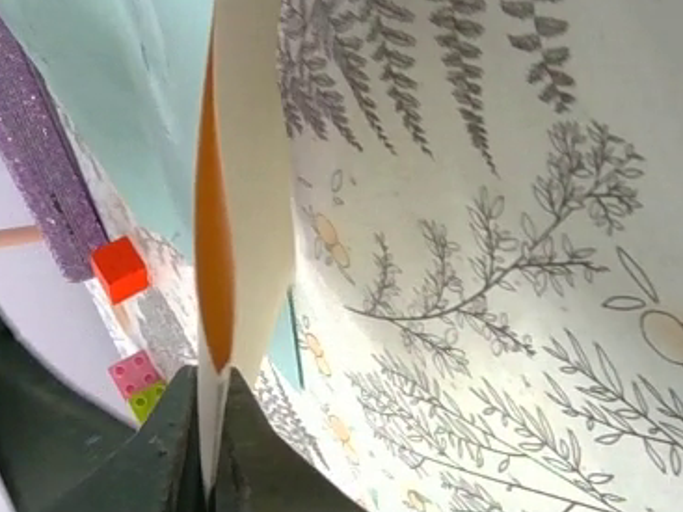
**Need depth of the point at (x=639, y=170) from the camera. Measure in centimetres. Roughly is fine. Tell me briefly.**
12 cm, roughly.

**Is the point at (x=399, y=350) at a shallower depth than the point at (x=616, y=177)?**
No.

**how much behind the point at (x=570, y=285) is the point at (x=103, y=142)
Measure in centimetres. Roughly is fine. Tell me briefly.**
Approximately 20 cm.

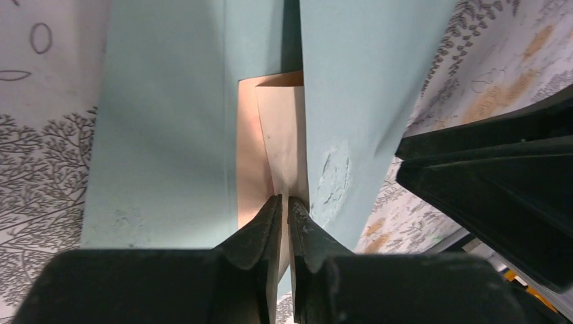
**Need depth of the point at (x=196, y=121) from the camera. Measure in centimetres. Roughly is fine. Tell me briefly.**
10 cm, roughly.

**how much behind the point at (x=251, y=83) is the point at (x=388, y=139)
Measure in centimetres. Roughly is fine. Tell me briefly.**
Approximately 6 cm.

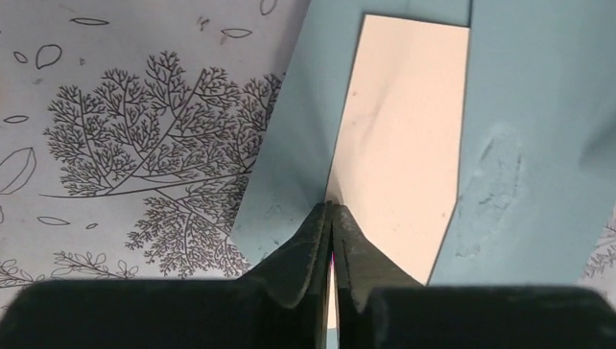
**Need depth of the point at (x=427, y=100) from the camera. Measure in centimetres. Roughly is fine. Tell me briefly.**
13 cm, roughly.

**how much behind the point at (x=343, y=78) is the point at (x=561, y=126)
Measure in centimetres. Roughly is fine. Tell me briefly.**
Approximately 2 cm.

